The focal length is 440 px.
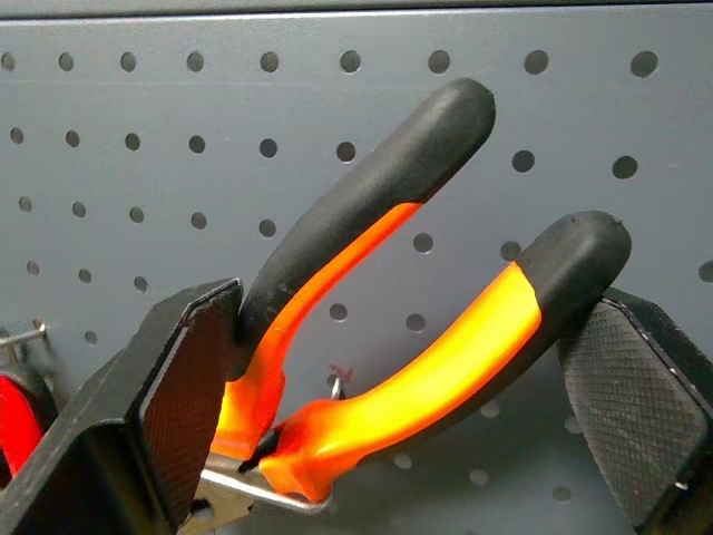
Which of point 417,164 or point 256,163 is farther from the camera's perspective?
point 256,163

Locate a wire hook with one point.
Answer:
[335,385]

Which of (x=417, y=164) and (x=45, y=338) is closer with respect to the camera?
(x=417, y=164)

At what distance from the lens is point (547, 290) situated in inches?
3.24

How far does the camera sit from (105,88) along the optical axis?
153mm

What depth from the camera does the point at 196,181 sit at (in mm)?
151

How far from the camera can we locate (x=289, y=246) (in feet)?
0.271

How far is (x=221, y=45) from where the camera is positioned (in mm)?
140

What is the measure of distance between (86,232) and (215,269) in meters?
0.055

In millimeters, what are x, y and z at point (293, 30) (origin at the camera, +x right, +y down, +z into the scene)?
(-16, -71, 133)

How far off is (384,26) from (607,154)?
0.238 feet

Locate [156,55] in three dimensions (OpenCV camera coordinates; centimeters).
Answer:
(-6.3, -7.0, 14.6)

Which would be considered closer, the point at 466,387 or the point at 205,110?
the point at 466,387

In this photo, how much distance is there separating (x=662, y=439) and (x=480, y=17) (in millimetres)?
110

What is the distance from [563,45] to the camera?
0.118 meters

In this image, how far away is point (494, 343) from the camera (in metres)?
0.090

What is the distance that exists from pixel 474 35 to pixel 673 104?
0.182 ft

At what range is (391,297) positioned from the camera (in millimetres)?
142
